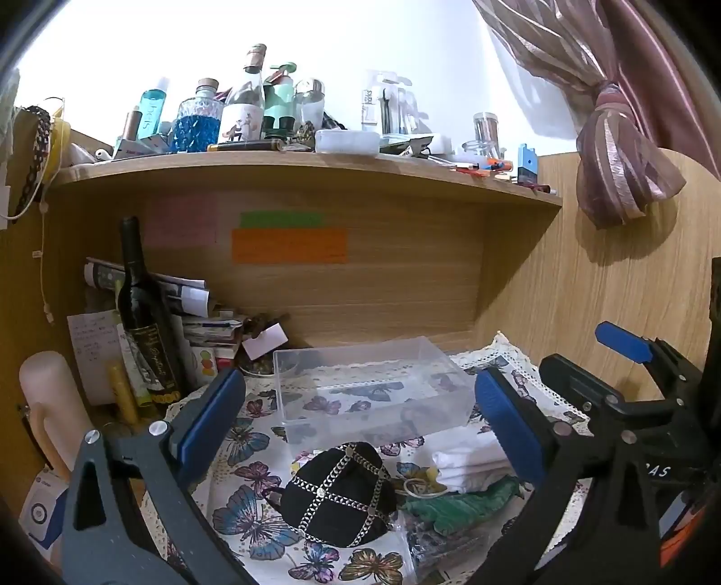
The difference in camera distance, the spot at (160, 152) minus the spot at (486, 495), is 4 cm.
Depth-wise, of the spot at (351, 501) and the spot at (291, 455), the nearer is the spot at (351, 501).
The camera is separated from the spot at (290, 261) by 48 cm.
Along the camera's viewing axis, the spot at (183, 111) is 22 cm out.
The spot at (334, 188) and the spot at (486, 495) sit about 46 cm from each other.
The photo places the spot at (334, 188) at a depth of 43 cm.
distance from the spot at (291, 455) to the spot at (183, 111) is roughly 43 cm
